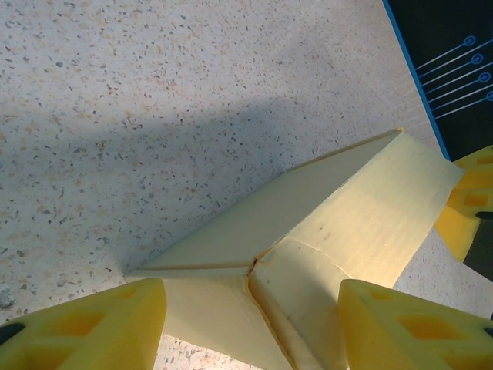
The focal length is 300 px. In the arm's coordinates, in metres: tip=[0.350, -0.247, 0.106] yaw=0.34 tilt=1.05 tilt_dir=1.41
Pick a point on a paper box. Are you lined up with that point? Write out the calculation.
Paper box: pixel (308, 231)
Spot straight below the gripper: (250, 294)
Offset right in the picture ≈ 0.019 m
Offset up in the picture ≈ 0.022 m
Picture right, in the arm's axes = (cos(yaw), sin(yaw)) = (cos(0.34), sin(0.34)) = (0.943, 0.333)
Picture up, in the arm's axes = (-sin(yaw), cos(yaw)) = (-0.333, 0.943)
Move = offset right × picture right + offset up × picture up = 0.019 × (0.943, 0.333) + 0.022 × (-0.333, 0.943) = (0.011, 0.027) m
Target = tip + move = (0.350, -0.247) + (0.011, 0.027) = (0.361, -0.220) m
Length of the move = √(0.011² + 0.027²) = 0.029 m
Lined up (within 0.02 m)? 0.029 ≥ 0.02, so no
